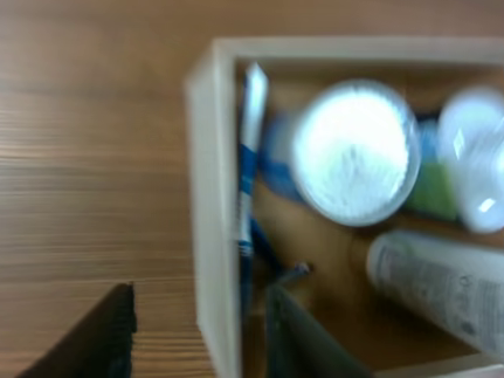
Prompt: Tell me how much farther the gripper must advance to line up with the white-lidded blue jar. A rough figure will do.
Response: 13 centimeters more.

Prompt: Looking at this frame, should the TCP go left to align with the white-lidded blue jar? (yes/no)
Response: no

